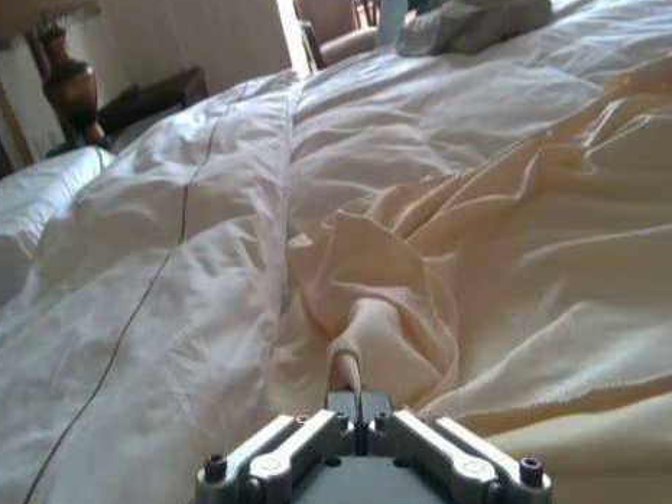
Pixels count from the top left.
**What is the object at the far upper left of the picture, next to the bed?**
A table lamp

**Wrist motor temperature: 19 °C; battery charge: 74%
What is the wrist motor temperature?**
19 °C

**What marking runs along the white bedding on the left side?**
A thin dark line

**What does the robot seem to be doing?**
It seems to be gripping and pulling a piece of bedding on a bed.

**ok so the cream fabric near x=375, y=329 and the spot at x=625, y=124, which one is further away from the camera in this shot**
The spot at x=625, y=124.

**How far does the spot at x=653, y=461 lie from the point of view of this shot?**
0.294 m.

**Find the depth of the spot at x=484, y=328.**
0.434 m.

